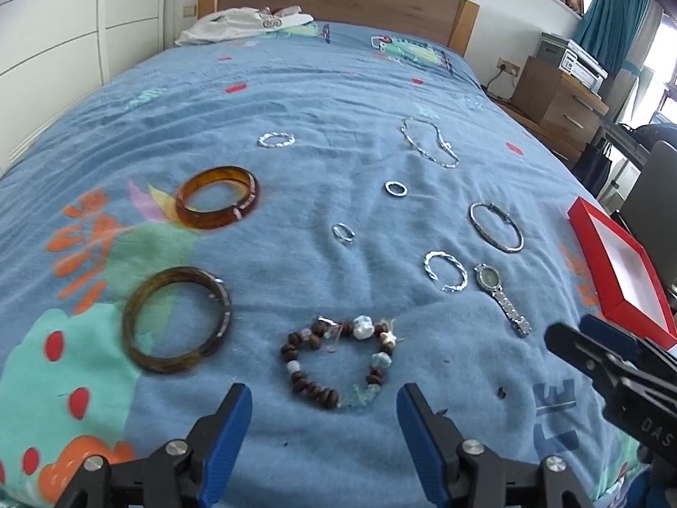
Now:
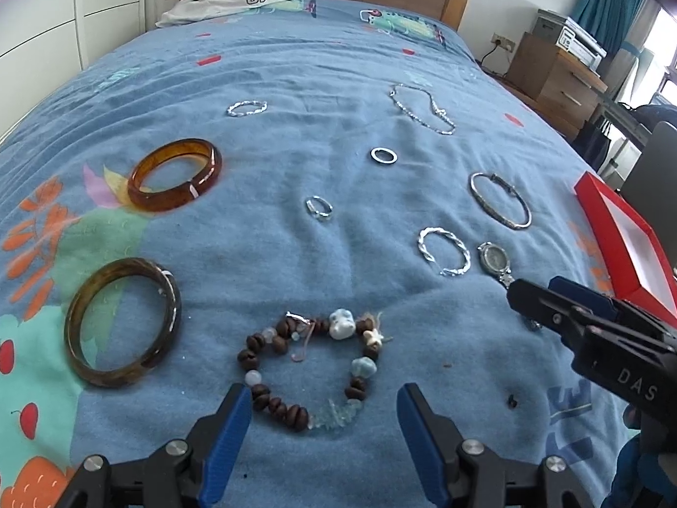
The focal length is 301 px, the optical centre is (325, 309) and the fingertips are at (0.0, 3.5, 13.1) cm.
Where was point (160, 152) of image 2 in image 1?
[203, 176]
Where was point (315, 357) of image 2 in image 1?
[342, 352]
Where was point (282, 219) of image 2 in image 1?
[313, 241]
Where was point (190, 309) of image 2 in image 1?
[240, 311]
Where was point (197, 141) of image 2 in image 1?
[236, 169]
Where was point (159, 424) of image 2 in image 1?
[213, 402]
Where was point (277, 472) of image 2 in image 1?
[312, 440]
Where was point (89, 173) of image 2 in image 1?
[135, 188]
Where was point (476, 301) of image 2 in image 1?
[472, 312]
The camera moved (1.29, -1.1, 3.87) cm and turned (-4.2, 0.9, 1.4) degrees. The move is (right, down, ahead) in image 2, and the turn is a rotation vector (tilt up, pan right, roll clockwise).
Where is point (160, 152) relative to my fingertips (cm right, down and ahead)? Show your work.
In image 1: (203, 176)
Lens distortion: too large to triangulate
Depth by eye ≈ 19.1 cm
Right of the camera ≈ -13.2 cm
Down from the camera ≈ -12.6 cm
Offset = (right, down, depth) - fingertips = (-13.2, -12.6, 19.1) - (0.0, 3.5, 13.1) = (-13.2, -16.1, 6.0) cm
Between the fingers? no
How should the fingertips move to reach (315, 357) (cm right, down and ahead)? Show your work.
In image 1: (342, 352)
Lens distortion: small
With the camera's turn undone = (342, 352) rotated by (4.2, -0.9, -1.4) degrees = (338, 329)
Disparity in y = 329 - 357 = -28 px
Pixels from centre = 329 - 309 = 20 px
Depth = (focal length * move down - pixels from centre * move ahead) / disparity = (301 * (-1.1) - 20 * 3.87) / (-28) = (-331.1 - 77.4) / (-28) = -408.5 / (-28) = 14.6 cm
Right of the camera = (x - centre x) * depth / focal length = (315 - 325) * 14.6 / 301 = -0.5 cm
Down from the camera = (y - centre y) * depth / focal length = (357 - 309) * 14.6 / 301 = 2.3 cm
Offset = (right, down, depth) - fingertips = (-0.5, 2.3, 14.6) - (0.0, 3.5, 13.1) = (-0.5, -1.2, 1.5) cm
Between the fingers? no
